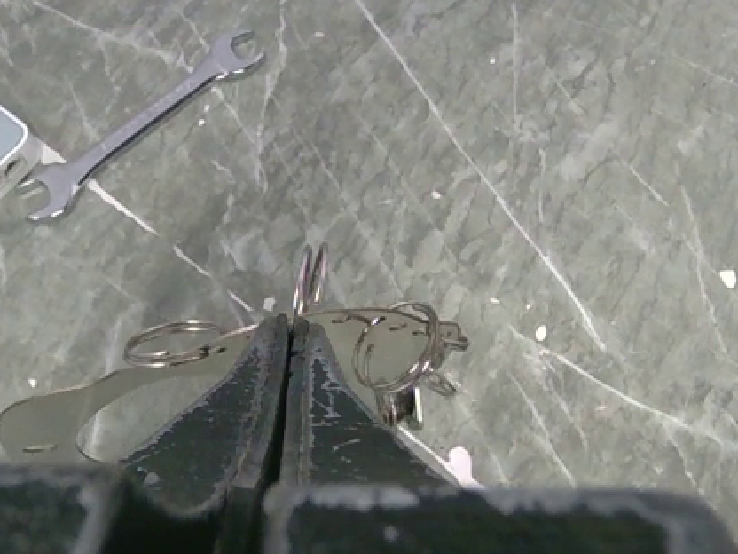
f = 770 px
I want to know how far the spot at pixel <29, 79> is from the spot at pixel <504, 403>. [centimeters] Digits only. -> 34.0
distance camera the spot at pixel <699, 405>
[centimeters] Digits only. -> 39.1
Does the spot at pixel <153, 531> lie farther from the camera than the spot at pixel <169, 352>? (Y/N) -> N
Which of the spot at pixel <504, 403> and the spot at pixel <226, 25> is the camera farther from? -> spot at pixel <226, 25>
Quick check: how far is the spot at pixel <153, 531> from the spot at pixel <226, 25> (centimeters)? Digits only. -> 47.1
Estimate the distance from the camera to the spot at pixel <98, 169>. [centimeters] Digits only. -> 43.2
